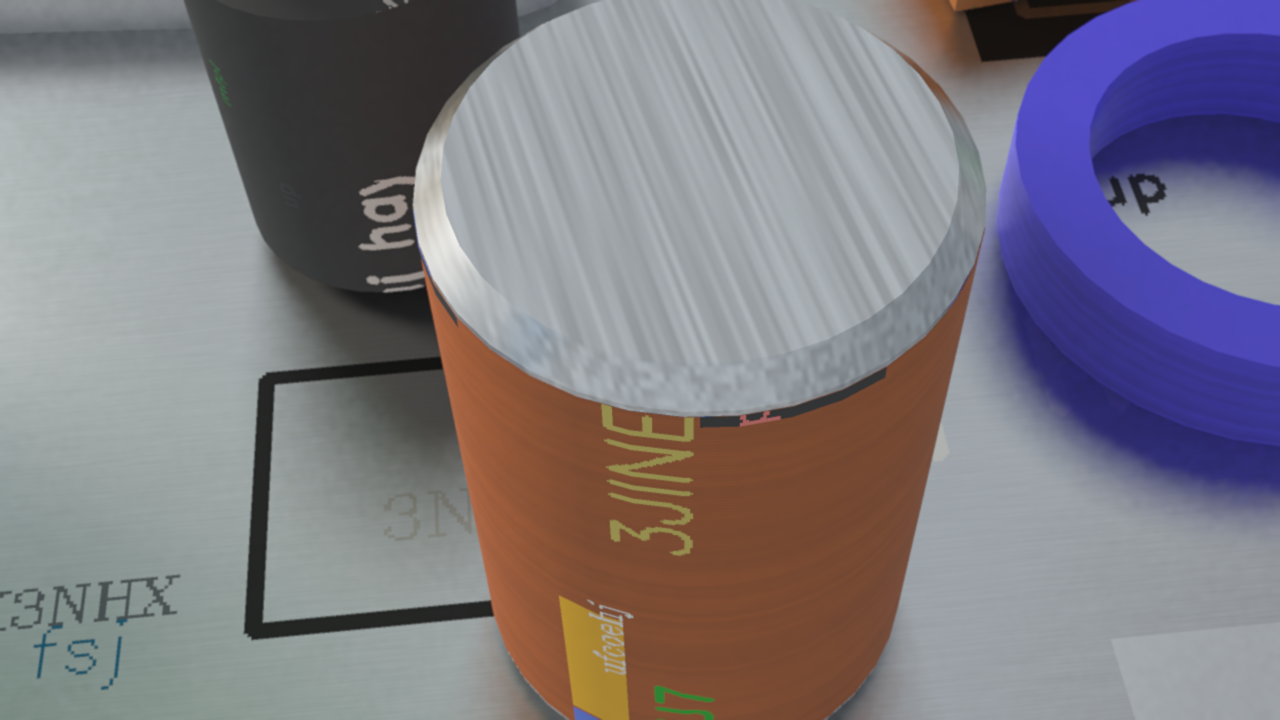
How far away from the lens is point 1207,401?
11.79 inches

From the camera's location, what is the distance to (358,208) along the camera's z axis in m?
0.304

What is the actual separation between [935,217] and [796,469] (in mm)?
36

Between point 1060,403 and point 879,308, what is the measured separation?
0.450ft

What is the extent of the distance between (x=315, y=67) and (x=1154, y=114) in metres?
0.190

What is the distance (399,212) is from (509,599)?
9.1 cm

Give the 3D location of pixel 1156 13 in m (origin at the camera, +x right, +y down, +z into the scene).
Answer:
(0.112, -0.075, 0.343)

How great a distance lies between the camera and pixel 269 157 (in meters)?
0.299

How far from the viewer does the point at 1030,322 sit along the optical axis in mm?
323

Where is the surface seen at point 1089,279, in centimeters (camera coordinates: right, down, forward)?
(8.5, -1.5, 29.9)

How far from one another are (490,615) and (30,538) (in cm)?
9.0

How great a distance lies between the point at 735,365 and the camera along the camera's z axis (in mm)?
182

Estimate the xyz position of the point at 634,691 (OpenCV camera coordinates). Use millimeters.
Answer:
(-1, 52, 246)

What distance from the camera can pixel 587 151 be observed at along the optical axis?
7.97 inches

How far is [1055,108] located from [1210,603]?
0.348 feet

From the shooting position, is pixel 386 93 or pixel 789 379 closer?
pixel 789 379

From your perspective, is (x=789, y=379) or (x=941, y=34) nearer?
(x=789, y=379)

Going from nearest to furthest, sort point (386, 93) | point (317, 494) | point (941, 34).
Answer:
point (386, 93)
point (317, 494)
point (941, 34)

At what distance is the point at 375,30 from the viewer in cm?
27.0

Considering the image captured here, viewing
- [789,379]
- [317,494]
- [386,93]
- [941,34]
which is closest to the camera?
[789,379]

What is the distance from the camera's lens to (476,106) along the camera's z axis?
208 mm

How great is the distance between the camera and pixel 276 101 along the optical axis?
284mm
